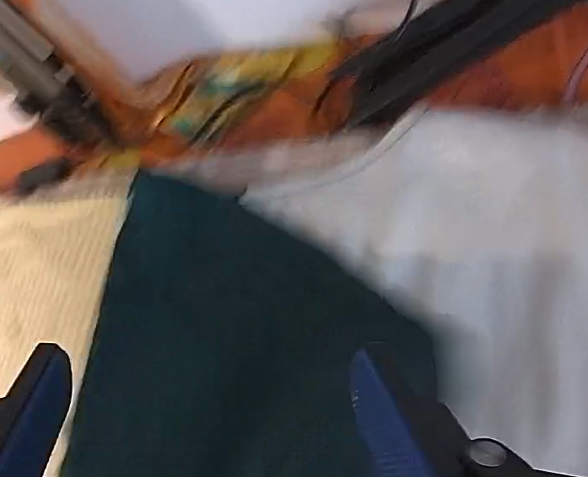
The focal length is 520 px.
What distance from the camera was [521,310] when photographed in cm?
19.6

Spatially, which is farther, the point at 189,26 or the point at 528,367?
the point at 189,26

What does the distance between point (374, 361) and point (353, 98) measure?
0.668 ft

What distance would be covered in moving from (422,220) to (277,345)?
8.7cm

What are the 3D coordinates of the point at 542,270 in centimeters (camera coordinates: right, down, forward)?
(10.4, 1.4, 19.8)

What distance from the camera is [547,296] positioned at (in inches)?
7.59

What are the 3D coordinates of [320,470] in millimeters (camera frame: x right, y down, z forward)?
(14, 97, 202)

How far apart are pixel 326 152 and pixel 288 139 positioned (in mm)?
31

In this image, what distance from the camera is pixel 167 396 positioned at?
24.9 centimetres

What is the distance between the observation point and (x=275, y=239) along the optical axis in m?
0.257

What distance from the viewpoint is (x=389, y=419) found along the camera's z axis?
0.294 ft

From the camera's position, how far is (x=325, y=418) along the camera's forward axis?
20.6 centimetres

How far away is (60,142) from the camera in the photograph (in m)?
0.396

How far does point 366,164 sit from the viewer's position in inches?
10.30

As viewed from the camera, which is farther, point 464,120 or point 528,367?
point 464,120

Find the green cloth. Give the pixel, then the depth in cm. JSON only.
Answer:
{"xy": [205, 455], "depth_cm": 22.6}

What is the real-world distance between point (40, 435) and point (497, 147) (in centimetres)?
22.1
